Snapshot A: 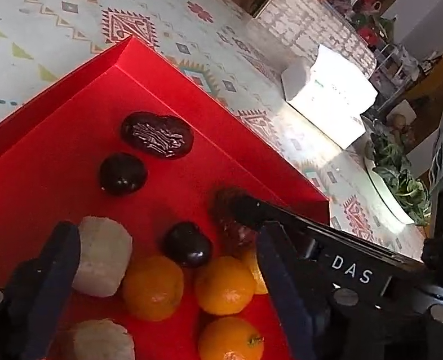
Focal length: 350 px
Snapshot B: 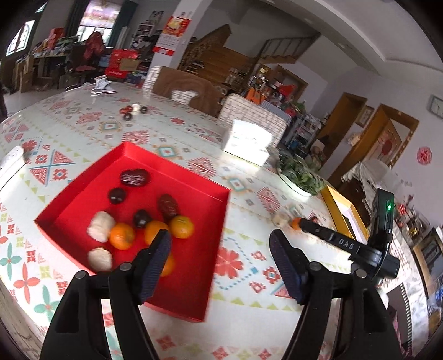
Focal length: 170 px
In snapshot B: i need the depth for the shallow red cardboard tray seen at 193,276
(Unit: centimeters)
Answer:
20.0 centimetres
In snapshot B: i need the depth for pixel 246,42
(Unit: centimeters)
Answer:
345.7 centimetres
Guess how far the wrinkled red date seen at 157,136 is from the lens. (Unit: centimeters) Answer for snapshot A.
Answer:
22.8 centimetres
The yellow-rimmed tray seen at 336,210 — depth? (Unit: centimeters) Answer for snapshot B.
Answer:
51.8 centimetres
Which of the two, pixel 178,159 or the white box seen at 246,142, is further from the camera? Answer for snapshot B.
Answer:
The white box seen at 246,142
